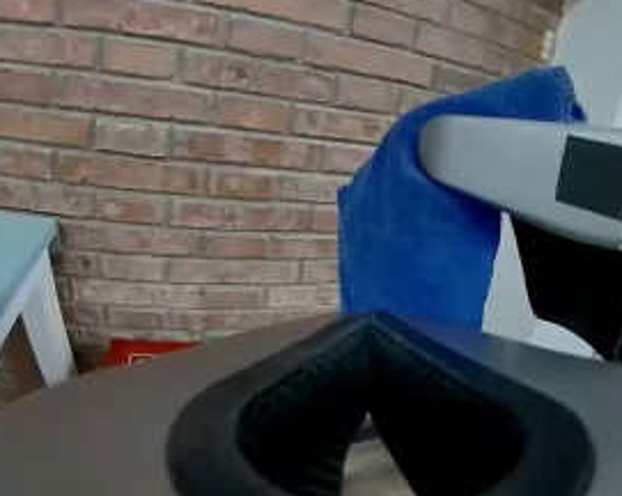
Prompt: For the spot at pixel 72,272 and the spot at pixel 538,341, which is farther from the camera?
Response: spot at pixel 538,341

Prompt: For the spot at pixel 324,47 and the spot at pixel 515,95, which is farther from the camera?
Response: spot at pixel 324,47

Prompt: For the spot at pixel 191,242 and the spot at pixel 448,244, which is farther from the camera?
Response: spot at pixel 191,242

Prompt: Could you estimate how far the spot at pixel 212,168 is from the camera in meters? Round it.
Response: 0.55

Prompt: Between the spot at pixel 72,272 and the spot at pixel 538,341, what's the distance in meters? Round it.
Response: 0.96

